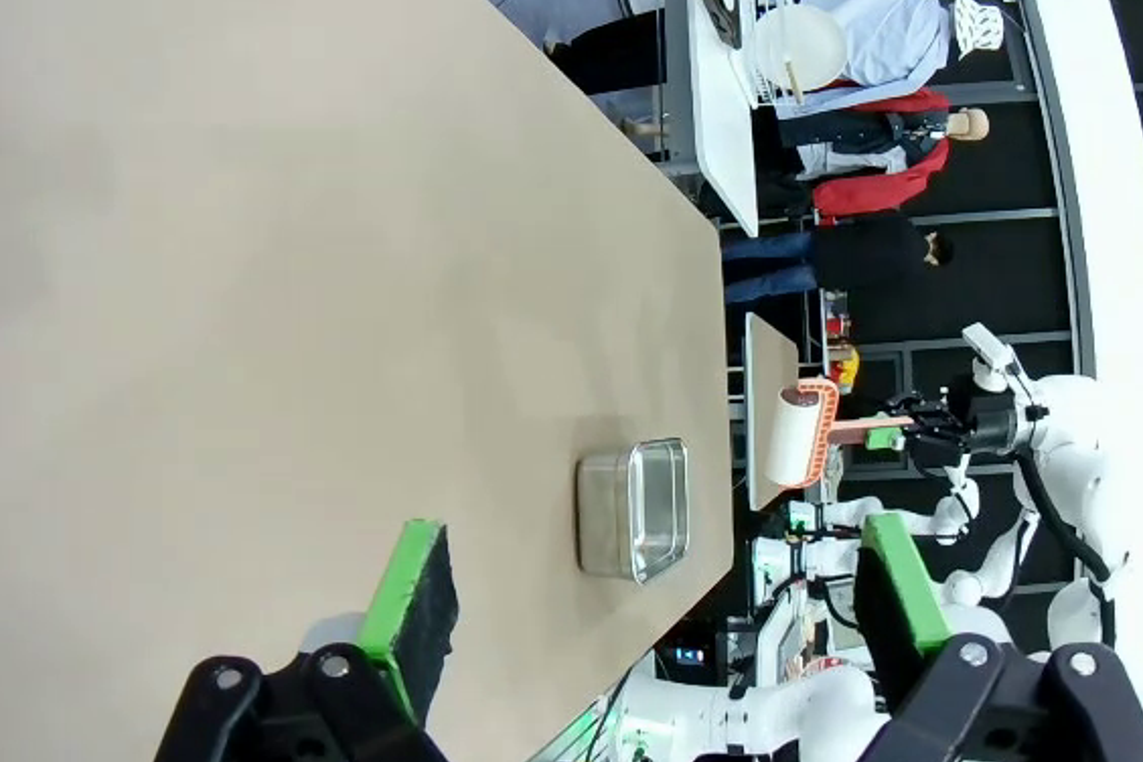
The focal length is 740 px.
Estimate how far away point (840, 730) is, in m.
0.898
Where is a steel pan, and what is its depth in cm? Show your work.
Position in the image: (635, 509)
Endpoints: (631, 446), (631, 580)
Size in the image = 580 - 446 = 134 px
Real size ≈ 11.4 cm
Depth = focal length * real size / size in the image = 740 * 11.4 / 134 = 63.0 cm
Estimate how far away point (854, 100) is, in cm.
249.5
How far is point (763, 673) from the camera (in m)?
2.051
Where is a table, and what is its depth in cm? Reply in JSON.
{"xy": [244, 238], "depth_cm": 30.3}
